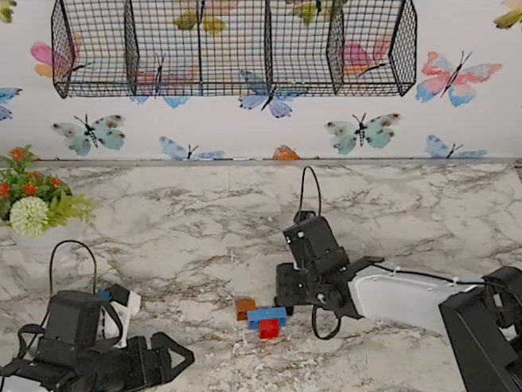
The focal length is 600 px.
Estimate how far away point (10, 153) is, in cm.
97.4
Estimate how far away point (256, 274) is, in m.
1.070
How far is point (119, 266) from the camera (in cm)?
108.2
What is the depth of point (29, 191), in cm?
98.5
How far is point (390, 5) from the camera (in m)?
0.959
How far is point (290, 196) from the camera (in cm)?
118.7
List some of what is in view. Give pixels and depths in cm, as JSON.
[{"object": "black wire basket", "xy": [149, 29], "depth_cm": 99.9}, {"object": "flower plant white pot", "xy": [40, 210], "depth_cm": 94.0}]
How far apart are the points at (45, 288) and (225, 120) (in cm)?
47.4
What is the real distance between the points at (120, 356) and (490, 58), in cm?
82.9
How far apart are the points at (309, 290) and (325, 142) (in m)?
0.479
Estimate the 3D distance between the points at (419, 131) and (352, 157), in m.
0.143
